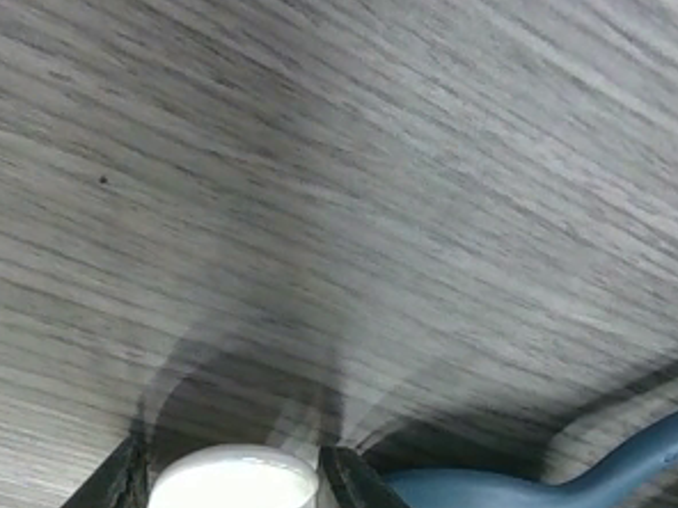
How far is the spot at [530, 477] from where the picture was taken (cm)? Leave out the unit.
16.4
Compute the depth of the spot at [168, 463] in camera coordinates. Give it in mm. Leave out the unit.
148
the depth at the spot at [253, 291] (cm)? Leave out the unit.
12.5
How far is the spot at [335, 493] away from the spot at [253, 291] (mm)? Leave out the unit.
30
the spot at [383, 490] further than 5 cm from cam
Yes.
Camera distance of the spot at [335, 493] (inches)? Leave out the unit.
4.6
